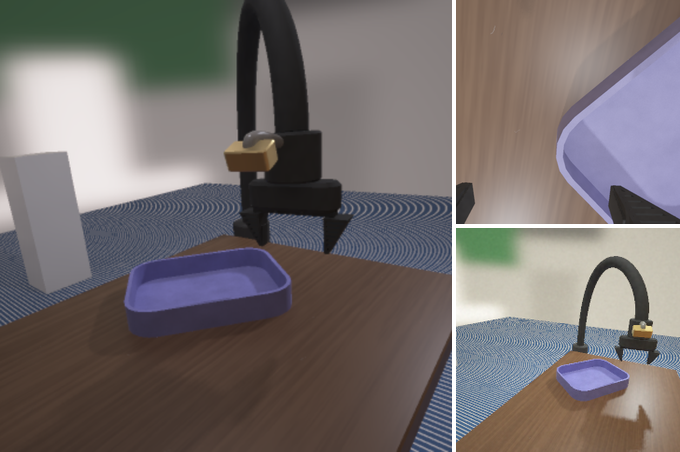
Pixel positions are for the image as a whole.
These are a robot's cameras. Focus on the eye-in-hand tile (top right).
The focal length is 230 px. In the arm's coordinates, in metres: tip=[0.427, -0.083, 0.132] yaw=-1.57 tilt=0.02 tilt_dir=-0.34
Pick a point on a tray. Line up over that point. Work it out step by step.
Tray: pixel (663, 125)
Going straight down, the gripper lands at: (547, 139)
Error right in the picture ≈ 0.110 m
Error up in the picture ≈ 0.018 m
Picture right, in the arm's axes = (cos(yaw), sin(yaw)) = (cos(-1.57), sin(-1.57)) = (0.001, -1.000)
Picture up, in the arm's axes = (-sin(yaw), cos(yaw)) = (1.000, 0.001)
Move = error right * picture right + error up * picture up = 0.110 * (0.001, -1.000) + 0.018 * (1.000, 0.001) = (0.018, -0.110) m
New position = tip + move = (0.427, -0.083) + (0.018, -0.110) = (0.445, -0.193) m
Distance to move = sqrt(0.018^2 + (-0.110)^2) = 0.111 m
Lined up already (within 0.02 m)? 0.111 >= 0.02, so no
